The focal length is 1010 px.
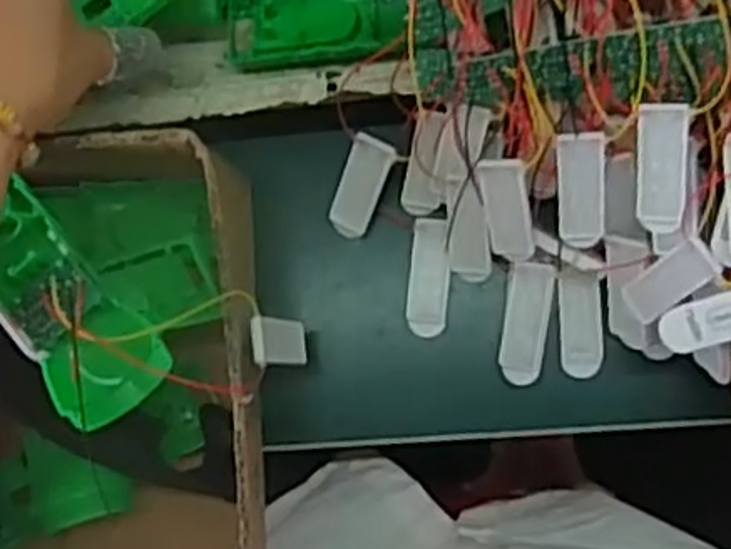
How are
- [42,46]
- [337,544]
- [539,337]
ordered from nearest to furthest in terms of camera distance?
[42,46], [539,337], [337,544]

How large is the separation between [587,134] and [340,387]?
0.588 ft

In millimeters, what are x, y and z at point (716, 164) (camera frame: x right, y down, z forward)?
(145, -45, 422)

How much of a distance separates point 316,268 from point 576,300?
0.133 metres

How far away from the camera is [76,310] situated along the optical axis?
0.410 meters

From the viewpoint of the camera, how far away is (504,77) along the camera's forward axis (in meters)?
0.426

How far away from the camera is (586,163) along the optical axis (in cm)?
43.7

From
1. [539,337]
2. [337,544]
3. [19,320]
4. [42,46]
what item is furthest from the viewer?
[337,544]

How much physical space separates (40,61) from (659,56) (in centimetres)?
24.1

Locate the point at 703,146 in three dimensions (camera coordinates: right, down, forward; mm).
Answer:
(141, -54, 427)

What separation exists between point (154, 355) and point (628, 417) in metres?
0.227

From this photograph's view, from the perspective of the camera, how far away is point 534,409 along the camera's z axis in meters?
0.490

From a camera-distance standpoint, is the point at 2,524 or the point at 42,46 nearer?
the point at 42,46

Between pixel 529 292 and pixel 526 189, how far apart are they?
55 mm

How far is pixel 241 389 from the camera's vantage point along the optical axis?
425 millimetres

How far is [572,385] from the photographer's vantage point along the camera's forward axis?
0.490 m

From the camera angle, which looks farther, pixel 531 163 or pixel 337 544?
pixel 337 544

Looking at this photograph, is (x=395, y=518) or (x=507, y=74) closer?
(x=507, y=74)

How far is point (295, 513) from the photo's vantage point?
54.6 cm

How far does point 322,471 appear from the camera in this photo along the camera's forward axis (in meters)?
0.575

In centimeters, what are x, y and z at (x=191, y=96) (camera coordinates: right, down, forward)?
(-8.4, -8.6, 48.3)

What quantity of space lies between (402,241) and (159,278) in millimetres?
125

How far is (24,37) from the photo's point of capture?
1.200 ft
